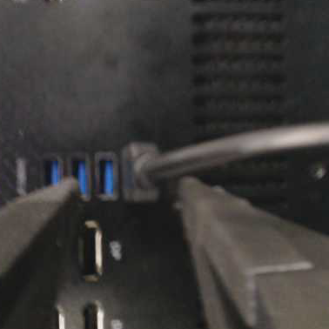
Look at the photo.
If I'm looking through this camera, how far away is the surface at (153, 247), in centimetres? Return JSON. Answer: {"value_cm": 16.6}
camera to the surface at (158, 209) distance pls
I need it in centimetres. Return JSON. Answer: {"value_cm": 16.7}
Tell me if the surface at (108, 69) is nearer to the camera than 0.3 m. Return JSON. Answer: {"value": true}
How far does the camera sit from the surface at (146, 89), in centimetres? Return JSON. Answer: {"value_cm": 15.9}
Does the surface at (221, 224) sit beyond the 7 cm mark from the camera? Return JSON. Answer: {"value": true}
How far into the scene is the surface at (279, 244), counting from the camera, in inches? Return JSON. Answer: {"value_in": 3.9}
